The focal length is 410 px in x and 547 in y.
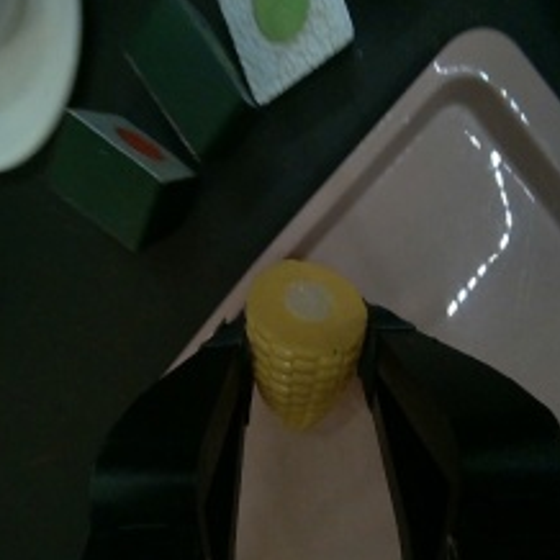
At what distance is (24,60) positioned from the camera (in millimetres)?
183

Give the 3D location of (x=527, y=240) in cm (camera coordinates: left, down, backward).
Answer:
(-10.3, -1.2, -16.6)

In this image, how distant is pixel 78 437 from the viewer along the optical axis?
0.211 m

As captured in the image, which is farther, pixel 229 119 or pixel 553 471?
pixel 229 119

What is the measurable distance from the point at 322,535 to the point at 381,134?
0.142 meters

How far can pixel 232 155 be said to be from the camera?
0.182m

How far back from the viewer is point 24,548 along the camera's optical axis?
224mm

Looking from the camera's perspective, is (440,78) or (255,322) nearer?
(255,322)

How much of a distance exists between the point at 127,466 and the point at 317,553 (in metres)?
0.153

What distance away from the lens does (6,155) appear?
192 millimetres

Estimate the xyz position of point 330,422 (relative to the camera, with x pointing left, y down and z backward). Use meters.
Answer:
(-0.023, 0.050, -0.188)

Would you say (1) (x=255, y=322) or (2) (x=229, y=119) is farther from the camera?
(2) (x=229, y=119)

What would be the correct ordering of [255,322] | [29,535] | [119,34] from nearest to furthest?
[255,322], [119,34], [29,535]

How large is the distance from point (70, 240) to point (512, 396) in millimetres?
194

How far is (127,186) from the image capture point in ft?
0.490

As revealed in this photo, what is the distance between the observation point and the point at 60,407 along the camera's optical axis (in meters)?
0.210

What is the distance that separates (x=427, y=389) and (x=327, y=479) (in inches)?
4.70

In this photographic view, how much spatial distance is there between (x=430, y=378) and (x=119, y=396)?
165 mm

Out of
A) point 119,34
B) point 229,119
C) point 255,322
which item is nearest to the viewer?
point 255,322

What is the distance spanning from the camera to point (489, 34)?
152 mm

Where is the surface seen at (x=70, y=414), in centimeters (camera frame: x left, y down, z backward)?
(10.9, 5.3, -21.0)

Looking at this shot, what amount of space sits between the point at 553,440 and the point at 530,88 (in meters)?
0.120

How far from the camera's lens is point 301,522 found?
0.196 meters
